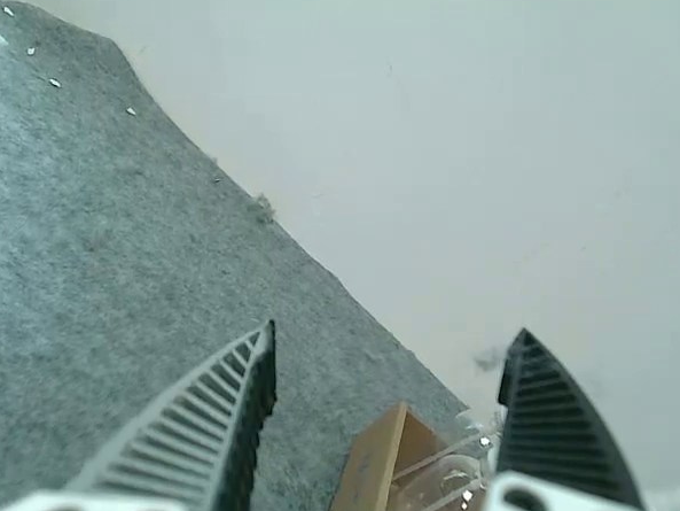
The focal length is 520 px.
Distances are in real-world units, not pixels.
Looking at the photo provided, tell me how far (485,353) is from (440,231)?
0.439 ft

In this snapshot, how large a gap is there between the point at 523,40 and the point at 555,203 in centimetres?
14.1

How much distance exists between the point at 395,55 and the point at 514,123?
125 mm

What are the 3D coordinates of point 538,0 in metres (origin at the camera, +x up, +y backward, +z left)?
(0.205, -0.425, -0.160)

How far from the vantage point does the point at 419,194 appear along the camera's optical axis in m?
0.51

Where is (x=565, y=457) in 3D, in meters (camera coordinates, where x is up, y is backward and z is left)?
(-0.033, -0.085, -0.037)

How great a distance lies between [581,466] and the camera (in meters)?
0.08

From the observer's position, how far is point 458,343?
1.753 feet

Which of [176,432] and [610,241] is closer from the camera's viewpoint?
[176,432]

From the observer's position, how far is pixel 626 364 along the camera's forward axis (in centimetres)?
48.2

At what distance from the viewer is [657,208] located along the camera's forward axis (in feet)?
1.43

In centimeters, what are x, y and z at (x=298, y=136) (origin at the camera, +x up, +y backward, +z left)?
(12.2, -53.2, 4.2)

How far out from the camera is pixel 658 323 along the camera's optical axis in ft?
1.52

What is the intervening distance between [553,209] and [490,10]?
0.582 ft

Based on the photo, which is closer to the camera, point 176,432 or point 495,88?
point 176,432

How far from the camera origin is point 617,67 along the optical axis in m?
0.42

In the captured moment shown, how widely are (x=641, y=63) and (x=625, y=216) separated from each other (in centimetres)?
12.2

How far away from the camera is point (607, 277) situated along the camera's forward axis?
46.4 cm

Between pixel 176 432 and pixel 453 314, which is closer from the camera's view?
pixel 176 432

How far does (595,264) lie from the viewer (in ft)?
1.52

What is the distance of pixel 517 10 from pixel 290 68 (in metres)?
0.21
